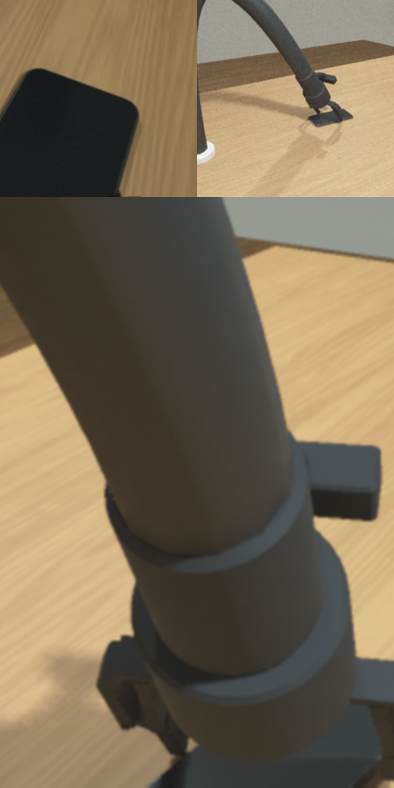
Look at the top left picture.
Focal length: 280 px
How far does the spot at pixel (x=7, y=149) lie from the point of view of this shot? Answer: 0.147 meters.
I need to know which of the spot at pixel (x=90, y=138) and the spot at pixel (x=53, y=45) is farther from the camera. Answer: The spot at pixel (x=53, y=45).
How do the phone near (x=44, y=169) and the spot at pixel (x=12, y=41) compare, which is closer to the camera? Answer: The phone near (x=44, y=169).
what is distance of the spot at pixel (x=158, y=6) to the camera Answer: 0.245 meters.
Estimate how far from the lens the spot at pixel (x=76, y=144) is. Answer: 0.158 meters.
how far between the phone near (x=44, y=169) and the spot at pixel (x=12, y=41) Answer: 0.100 meters.
